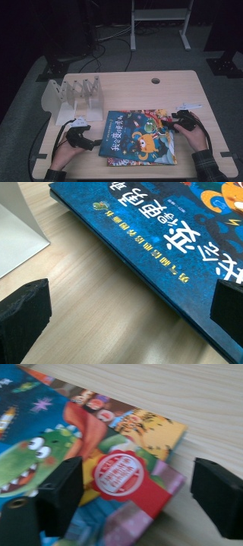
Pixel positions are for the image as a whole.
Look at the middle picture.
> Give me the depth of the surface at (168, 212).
roughly 17.1cm
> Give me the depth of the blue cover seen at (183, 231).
roughly 16.0cm
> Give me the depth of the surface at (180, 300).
roughly 10.7cm
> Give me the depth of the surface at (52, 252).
roughly 16.4cm
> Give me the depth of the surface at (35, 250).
roughly 16.0cm
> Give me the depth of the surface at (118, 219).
roughly 15.1cm
